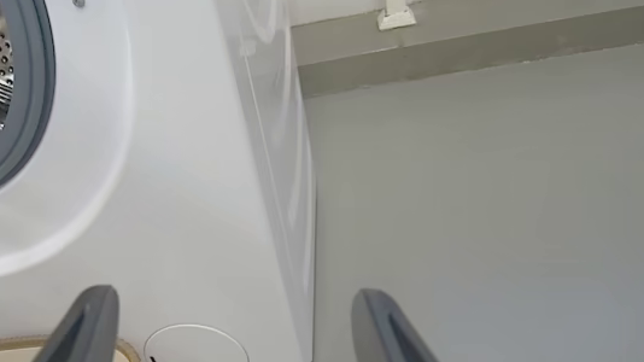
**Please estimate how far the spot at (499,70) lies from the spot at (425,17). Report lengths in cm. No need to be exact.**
20cm.

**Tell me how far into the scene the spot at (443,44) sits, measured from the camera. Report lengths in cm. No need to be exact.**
114cm.

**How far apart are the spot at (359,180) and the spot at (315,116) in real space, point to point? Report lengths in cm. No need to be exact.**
24cm.

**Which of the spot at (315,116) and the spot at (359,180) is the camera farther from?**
The spot at (315,116).

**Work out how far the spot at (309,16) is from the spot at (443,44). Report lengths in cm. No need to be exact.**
29cm.

